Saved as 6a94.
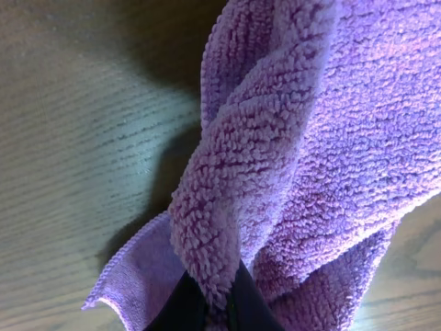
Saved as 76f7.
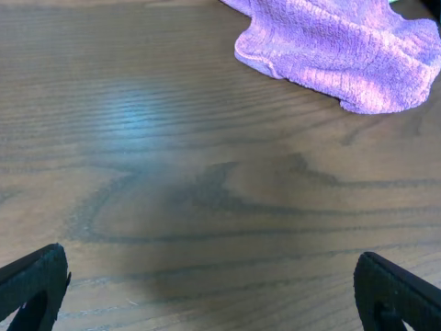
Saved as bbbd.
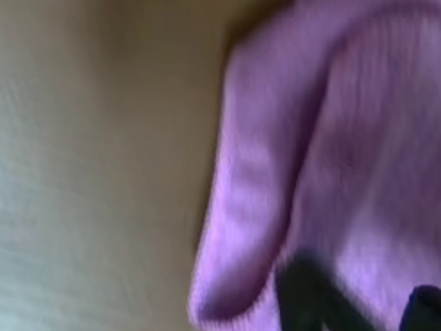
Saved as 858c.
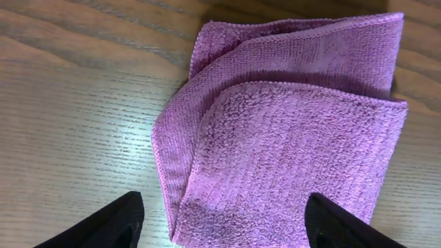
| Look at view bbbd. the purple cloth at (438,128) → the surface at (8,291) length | 17.1 cm. |
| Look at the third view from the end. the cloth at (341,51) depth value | 25.4 cm. |
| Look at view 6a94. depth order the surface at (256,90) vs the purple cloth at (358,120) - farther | The purple cloth at (358,120). |
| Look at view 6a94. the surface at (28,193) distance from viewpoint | 14.9 cm. |
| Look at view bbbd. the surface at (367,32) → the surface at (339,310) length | 10.0 cm. |
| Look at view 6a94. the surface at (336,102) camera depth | 11.9 cm. |
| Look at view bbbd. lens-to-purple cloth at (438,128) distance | 21.8 cm. |
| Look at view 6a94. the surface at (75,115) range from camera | 13.2 cm. |
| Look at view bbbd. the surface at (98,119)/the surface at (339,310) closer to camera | The surface at (339,310). |
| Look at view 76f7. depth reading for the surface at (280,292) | 20.1 cm. |
